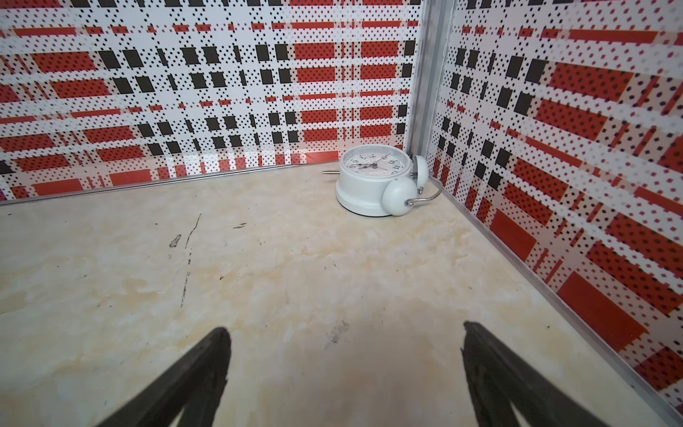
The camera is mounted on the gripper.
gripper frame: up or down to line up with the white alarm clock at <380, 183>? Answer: down
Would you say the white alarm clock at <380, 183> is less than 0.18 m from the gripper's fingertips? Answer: no
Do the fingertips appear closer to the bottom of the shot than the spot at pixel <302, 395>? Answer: no
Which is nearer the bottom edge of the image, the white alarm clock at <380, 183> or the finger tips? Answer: the finger tips
